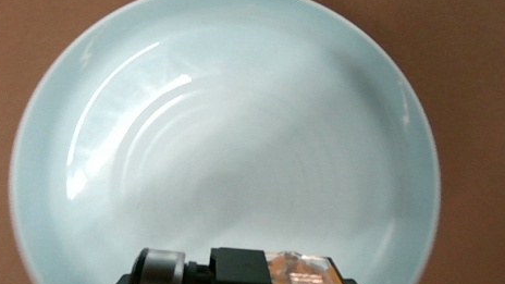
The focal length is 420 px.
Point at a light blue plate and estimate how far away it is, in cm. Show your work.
Pixel: (220, 114)
Endpoints: (13, 150), (434, 150)
Apparent size = 434 - 13 = 421 px
Actual size ≈ 18.0 cm
Distance from the camera = focal length × actual size / apparent size = 420 × 18.0 / 421 = 18.0 cm
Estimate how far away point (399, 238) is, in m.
0.201
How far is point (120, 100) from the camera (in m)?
0.186
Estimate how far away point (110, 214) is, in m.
0.195
